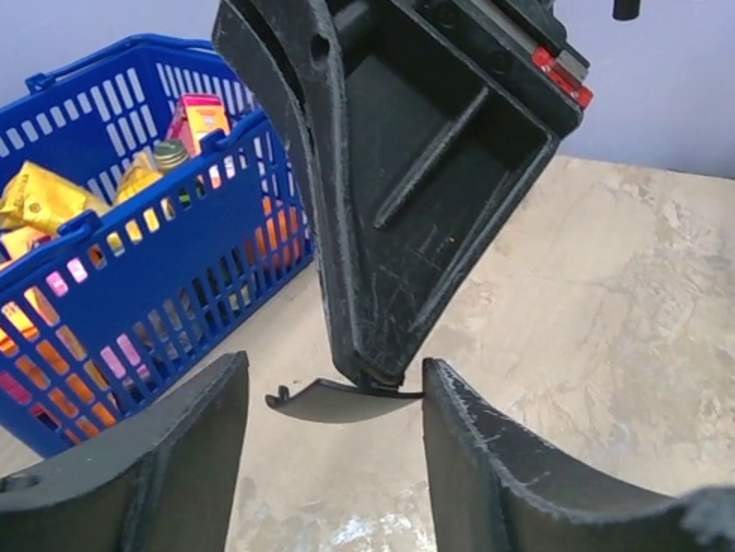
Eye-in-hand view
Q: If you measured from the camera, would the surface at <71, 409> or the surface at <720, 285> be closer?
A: The surface at <71, 409>
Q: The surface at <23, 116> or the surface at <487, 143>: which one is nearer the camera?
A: The surface at <487, 143>
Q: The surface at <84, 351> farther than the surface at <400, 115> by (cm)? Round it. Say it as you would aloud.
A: Twenty-nine centimetres
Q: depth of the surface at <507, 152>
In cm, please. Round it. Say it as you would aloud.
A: Sixteen centimetres
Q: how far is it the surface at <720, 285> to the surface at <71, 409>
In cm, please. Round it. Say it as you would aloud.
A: Fifty-eight centimetres
